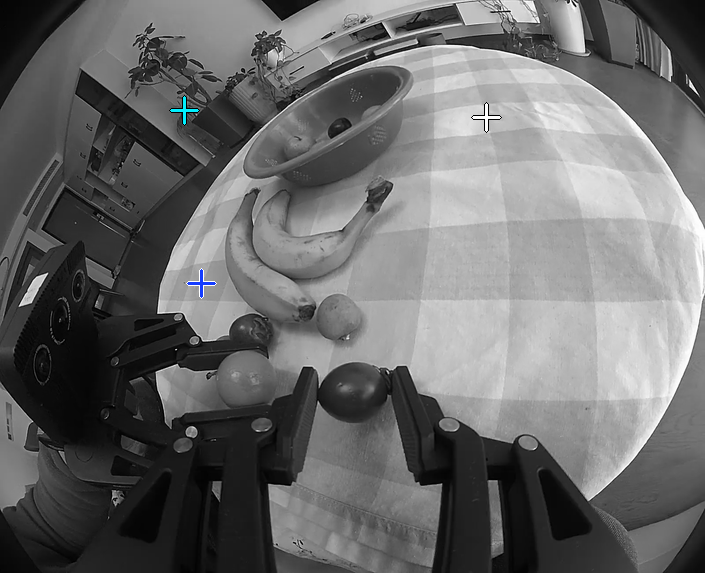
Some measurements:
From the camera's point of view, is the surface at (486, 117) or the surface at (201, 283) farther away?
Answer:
surface at (201, 283)
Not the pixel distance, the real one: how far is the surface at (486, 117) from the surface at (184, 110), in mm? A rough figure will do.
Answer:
3027
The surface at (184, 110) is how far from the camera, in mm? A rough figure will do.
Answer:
1783
